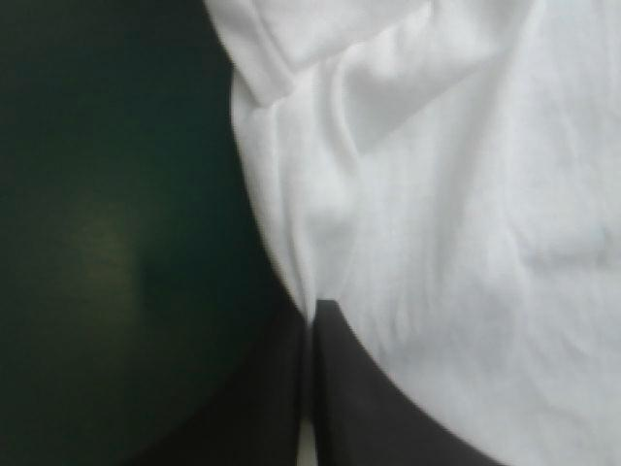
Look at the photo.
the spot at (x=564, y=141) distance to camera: 128 mm
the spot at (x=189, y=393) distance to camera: 136 mm
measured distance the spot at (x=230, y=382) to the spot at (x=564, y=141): 105 mm
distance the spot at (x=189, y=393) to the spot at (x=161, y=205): 54 mm
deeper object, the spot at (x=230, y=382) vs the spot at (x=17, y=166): The spot at (x=17, y=166)
